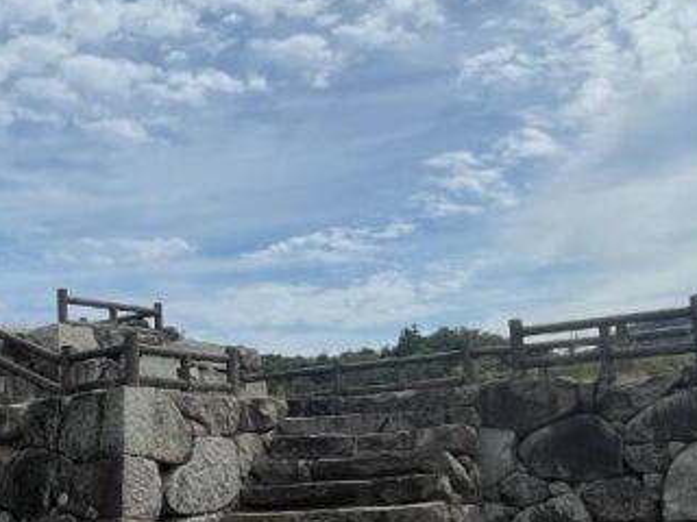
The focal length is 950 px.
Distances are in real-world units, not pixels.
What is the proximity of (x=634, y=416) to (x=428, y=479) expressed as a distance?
176 centimetres

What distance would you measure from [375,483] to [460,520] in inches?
30.5

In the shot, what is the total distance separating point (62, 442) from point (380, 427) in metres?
3.39

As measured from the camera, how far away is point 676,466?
25.7 ft

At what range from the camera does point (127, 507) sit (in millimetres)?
7302

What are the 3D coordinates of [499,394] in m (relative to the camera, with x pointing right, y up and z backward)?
(1.31, -1.25, -8.81)

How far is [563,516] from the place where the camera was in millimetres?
8142

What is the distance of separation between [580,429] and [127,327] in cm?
1089

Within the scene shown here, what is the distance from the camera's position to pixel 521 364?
395 inches

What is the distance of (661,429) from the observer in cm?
799

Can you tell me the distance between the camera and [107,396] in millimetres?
7656

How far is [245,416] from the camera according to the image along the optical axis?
8.91 m

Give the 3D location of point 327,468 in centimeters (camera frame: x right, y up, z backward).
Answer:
(-23, -195, -868)

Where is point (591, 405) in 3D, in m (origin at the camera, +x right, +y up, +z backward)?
(2.00, -1.28, -8.41)

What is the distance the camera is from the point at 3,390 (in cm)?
1036

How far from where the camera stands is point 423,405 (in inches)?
390
